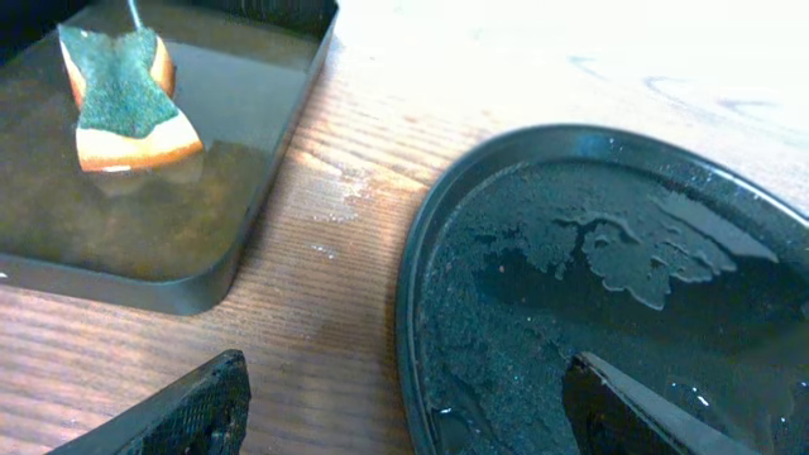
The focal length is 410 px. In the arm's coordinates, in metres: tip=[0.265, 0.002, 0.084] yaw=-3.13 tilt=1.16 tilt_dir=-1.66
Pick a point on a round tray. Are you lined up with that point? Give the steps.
Round tray: at (597, 245)
Going straight down, the gripper lands at: (352, 452)
Gap right in the picture ≈ 0.149 m
Gap up in the picture ≈ 0.129 m
Picture right, in the arm's axes = (cos(yaw), sin(yaw)) = (cos(-3.13), sin(-3.13)) = (-1.000, -0.012)
Picture up, in the arm's axes = (-sin(yaw), cos(yaw)) = (0.012, -1.000)
Move = gap right · picture right + gap up · picture up = 0.149 · (-1.000, -0.012) + 0.129 · (0.012, -1.000) = (-0.147, -0.131) m
New position = tip + move = (0.265, 0.002) + (-0.147, -0.131) = (0.118, -0.129) m
Distance to move = √((-0.147)² + (-0.131)²) = 0.197 m
Lined up (within 0.02 m)? 0.197 ≥ 0.02, so no
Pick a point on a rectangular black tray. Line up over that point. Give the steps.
Rectangular black tray: at (121, 239)
Going straight down, the gripper lands at: (352, 452)
Gap right in the picture ≈ -0.119 m
Gap up in the picture ≈ 0.084 m
Picture right, in the arm's axes = (cos(yaw), sin(yaw)) = (cos(-3.13), sin(-3.13)) = (-1.000, -0.012)
Picture up, in the arm's axes = (-sin(yaw), cos(yaw)) = (0.012, -1.000)
Move = gap right · picture right + gap up · picture up = -0.119 · (-1.000, -0.012) + 0.084 · (0.012, -1.000) = (0.120, -0.083) m
New position = tip + move = (0.265, 0.002) + (0.120, -0.083) = (0.385, -0.081) m
Distance to move = √(0.120² + (-0.083)²) = 0.146 m
Already lined up (within 0.02 m)? 0.146 ≥ 0.02, so no
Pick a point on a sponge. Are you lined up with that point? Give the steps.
Sponge: at (135, 133)
Going straight down, the gripper lands at: (352, 452)
Gap right in the picture ≈ -0.128 m
Gap up in the picture ≈ 0.135 m
Picture right, in the arm's axes = (cos(yaw), sin(yaw)) = (cos(-3.13), sin(-3.13)) = (-1.000, -0.012)
Picture up, in the arm's axes = (-sin(yaw), cos(yaw)) = (0.012, -1.000)
Move = gap right · picture right + gap up · picture up = -0.128 · (-1.000, -0.012) + 0.135 · (0.012, -1.000) = (0.130, -0.133) m
New position = tip + move = (0.265, 0.002) + (0.130, -0.133) = (0.395, -0.131) m
Distance to move = √(0.130² + (-0.133)²) = 0.186 m
Lined up (within 0.02 m)? 0.186 ≥ 0.02, so no
